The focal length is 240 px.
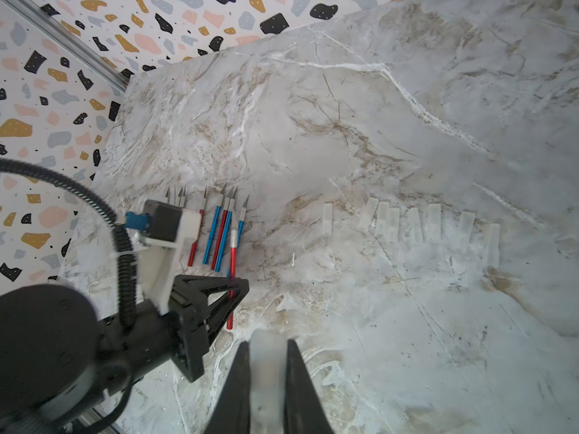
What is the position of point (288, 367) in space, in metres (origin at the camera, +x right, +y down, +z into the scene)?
(-0.001, 0.045, 0.079)

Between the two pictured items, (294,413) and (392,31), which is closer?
(294,413)

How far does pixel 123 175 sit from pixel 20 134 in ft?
0.835

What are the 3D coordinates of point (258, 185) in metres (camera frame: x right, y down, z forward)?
(-0.053, -0.048, 0.395)

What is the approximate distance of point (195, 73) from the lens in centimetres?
54.9

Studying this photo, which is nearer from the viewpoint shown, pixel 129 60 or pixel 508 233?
pixel 508 233

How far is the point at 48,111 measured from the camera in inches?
22.14

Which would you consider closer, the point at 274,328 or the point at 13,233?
the point at 274,328

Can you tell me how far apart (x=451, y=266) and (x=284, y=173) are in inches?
9.32

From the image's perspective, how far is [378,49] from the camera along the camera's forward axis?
14.85 inches

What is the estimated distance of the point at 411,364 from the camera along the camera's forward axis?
26.2 cm

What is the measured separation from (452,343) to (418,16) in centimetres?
40.1

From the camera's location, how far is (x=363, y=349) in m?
0.280

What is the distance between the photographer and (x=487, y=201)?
0.276 meters

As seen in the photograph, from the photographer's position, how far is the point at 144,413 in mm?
365

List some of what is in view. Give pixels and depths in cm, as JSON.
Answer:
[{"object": "cloudy white plastic cap", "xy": [266, 370], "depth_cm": 7.4}]

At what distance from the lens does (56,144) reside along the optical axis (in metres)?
0.583

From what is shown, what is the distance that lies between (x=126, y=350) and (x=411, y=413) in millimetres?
271
